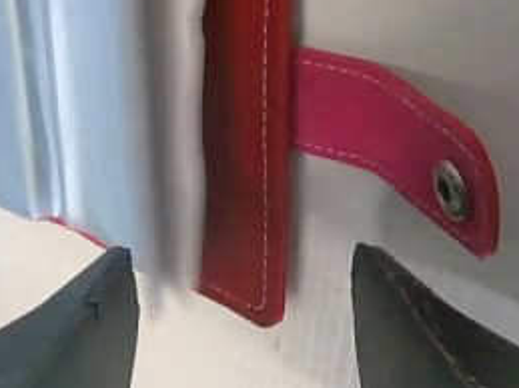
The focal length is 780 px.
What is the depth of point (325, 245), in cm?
16.4
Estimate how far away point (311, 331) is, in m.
0.174
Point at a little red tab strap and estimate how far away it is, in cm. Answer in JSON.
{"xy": [363, 119], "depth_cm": 14.5}
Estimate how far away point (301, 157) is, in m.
0.161
